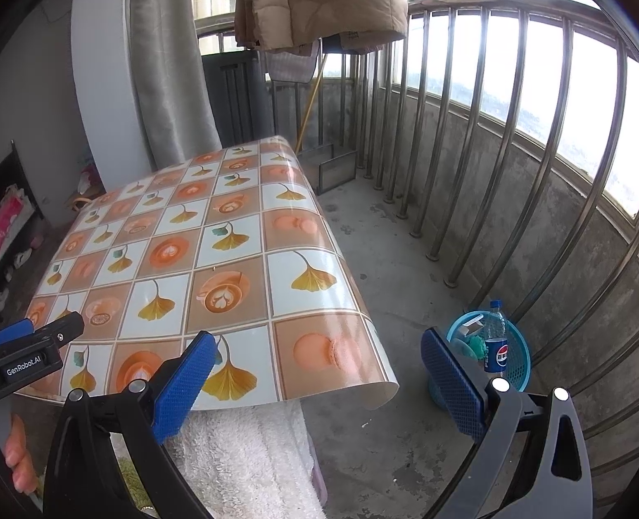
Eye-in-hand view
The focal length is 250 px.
Checking: how far is the spot at x=328, y=79 from my camera right now in cm? Reply in plain English.
Answer:
137.3 cm, roughly.
If you measured from the camera, would the metal railing at x=459, y=174 or the Pepsi bottle at x=496, y=340 be closer? Reply in plain English.
Answer:
It's the Pepsi bottle.
What's the depth to the spot at x=413, y=292 in cm? Reply in plain English.
Answer:
87.5 cm.
How far does the blue plastic basket at x=516, y=362 lie from the point of view of this shot in cm? Reply in plain English.
Answer:
46.2 cm or so.
The spot at x=488, y=223 and the spot at x=398, y=186: which is further from the camera? Reply in plain English.
Answer:
It's the spot at x=398, y=186.
